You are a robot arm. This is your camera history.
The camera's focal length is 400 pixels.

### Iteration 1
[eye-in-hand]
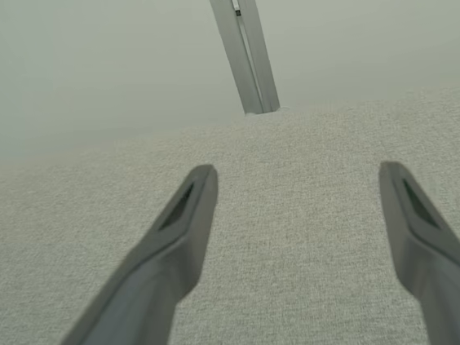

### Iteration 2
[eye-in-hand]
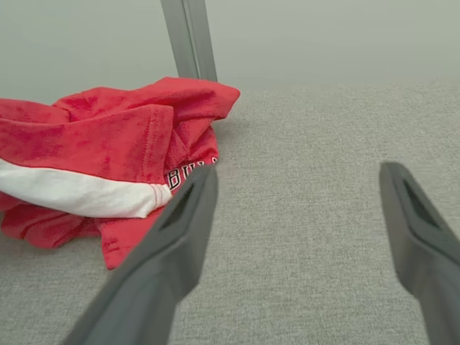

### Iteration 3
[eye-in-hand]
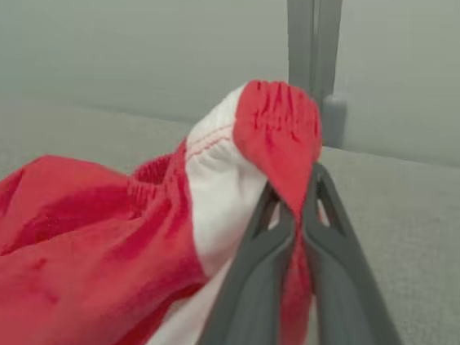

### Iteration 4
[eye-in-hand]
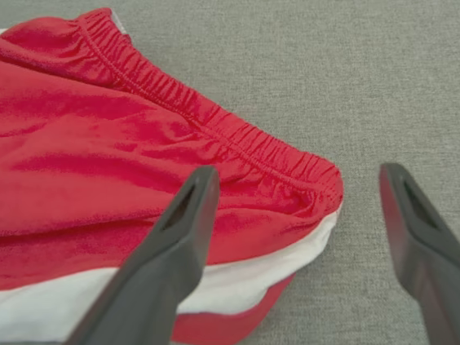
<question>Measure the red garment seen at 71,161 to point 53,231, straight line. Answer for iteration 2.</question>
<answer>51 mm</answer>
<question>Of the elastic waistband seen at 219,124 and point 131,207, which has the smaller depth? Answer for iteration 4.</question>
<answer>point 131,207</answer>
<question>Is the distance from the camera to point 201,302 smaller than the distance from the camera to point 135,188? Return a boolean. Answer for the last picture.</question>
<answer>true</answer>
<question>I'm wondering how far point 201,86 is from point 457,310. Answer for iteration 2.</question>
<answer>309 mm</answer>
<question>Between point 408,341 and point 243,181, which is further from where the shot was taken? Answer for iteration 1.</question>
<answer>point 243,181</answer>
